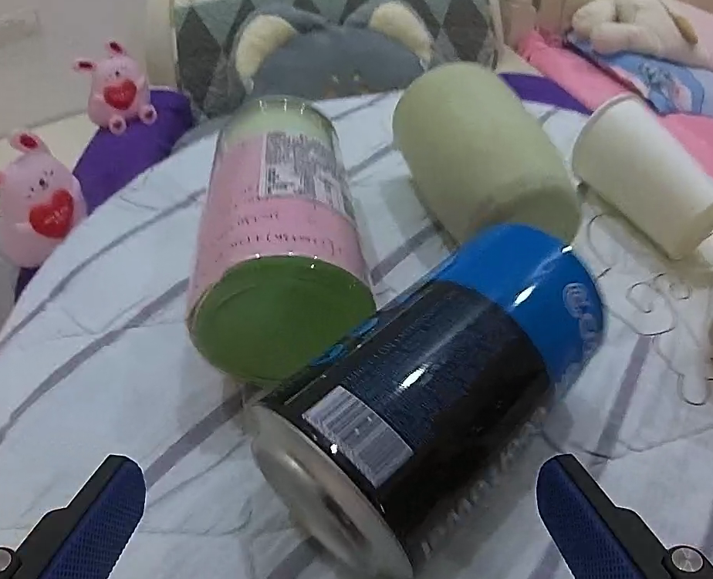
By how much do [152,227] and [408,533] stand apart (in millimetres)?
219

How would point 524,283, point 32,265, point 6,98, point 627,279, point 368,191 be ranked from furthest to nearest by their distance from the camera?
point 6,98, point 32,265, point 368,191, point 627,279, point 524,283

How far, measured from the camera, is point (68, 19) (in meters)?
0.850

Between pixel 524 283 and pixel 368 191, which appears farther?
pixel 368 191

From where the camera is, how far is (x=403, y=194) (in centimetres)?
27.0

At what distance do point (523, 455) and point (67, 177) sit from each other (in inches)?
19.82

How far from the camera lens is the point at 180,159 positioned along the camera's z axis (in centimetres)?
30.7

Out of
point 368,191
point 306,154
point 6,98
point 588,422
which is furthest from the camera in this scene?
point 6,98

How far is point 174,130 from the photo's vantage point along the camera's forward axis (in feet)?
2.391

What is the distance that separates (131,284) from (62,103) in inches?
44.62

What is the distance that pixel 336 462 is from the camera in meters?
0.095

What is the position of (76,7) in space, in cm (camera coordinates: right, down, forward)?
(-64.8, -68.4, 83.5)

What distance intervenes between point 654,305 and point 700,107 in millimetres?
955

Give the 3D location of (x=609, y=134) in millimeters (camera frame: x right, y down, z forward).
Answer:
(145, -91, 237)

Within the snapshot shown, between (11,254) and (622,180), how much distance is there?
21.89 inches

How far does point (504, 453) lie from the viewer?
114 millimetres

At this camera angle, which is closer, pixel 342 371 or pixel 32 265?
pixel 342 371

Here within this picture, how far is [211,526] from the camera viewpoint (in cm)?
13.5

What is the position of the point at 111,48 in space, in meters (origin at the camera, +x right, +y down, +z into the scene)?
(-0.392, -0.402, 0.631)

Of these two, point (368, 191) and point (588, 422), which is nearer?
point (588, 422)

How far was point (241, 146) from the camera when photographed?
0.633 feet

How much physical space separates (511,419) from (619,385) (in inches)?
3.67

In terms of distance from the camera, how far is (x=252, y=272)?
0.458 ft
